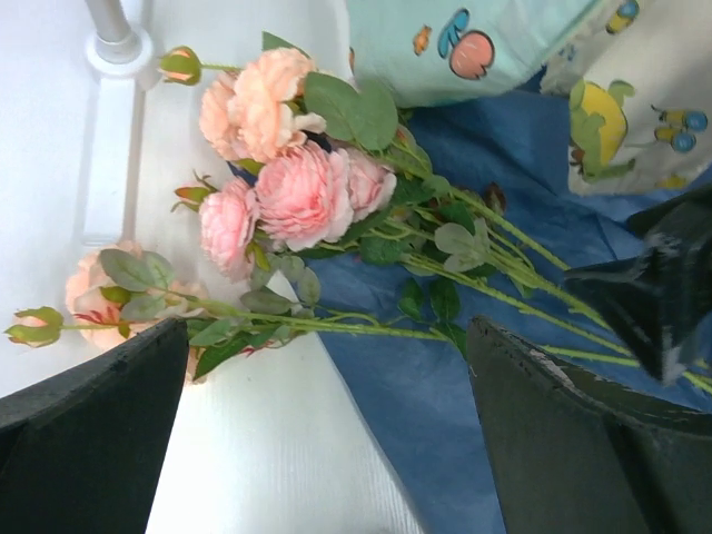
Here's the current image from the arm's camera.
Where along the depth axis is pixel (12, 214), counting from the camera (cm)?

36.4cm

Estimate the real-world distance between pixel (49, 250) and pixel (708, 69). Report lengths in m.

0.429m

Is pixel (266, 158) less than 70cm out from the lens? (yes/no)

Yes

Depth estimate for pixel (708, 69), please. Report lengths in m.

0.226m

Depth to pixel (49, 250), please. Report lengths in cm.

36.1cm

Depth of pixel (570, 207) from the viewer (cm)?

43.1cm

